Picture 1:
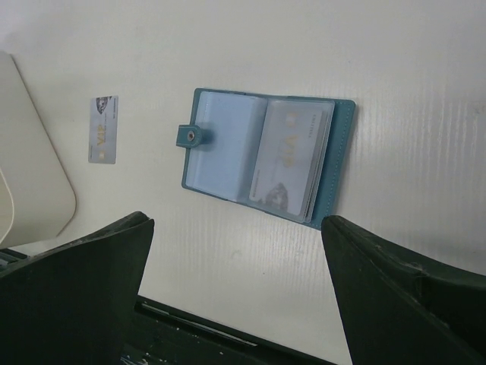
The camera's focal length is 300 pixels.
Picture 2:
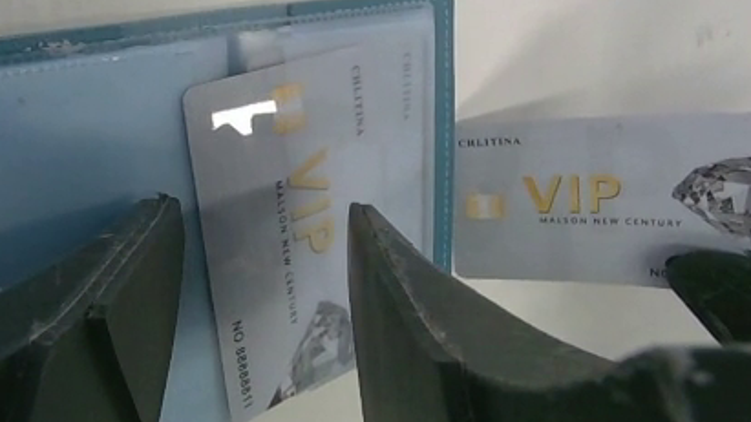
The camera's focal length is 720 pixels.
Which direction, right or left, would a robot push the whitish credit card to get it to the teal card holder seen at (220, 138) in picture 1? Right.
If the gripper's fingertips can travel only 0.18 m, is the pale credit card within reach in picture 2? Yes.
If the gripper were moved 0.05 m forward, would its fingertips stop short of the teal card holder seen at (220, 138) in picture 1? Yes.
